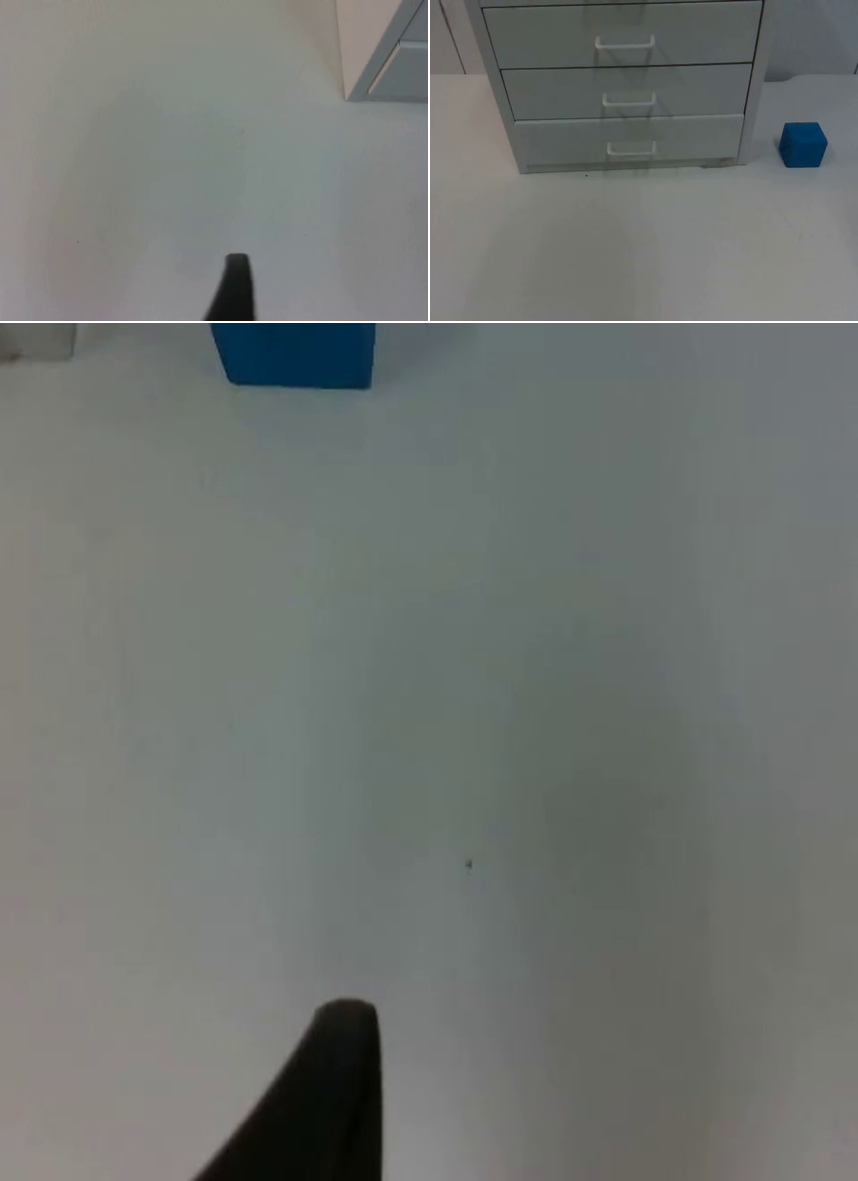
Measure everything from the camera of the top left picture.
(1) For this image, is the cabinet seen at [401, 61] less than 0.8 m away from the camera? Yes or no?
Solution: yes
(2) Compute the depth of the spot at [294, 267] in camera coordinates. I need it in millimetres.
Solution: 372 mm
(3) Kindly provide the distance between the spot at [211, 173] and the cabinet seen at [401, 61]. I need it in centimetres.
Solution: 20.1 cm
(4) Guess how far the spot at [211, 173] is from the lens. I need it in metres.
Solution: 0.406 m
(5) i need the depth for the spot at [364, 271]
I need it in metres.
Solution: 0.372 m
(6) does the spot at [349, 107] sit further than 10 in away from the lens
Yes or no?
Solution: yes
